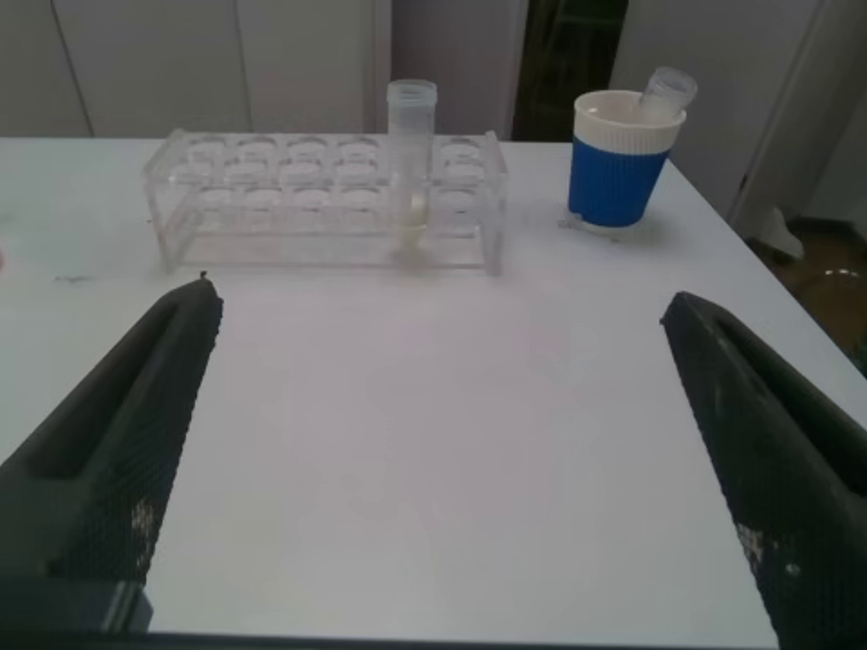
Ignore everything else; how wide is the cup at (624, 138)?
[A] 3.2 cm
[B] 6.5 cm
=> B
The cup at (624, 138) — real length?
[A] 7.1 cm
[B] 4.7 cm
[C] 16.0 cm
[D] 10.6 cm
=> D
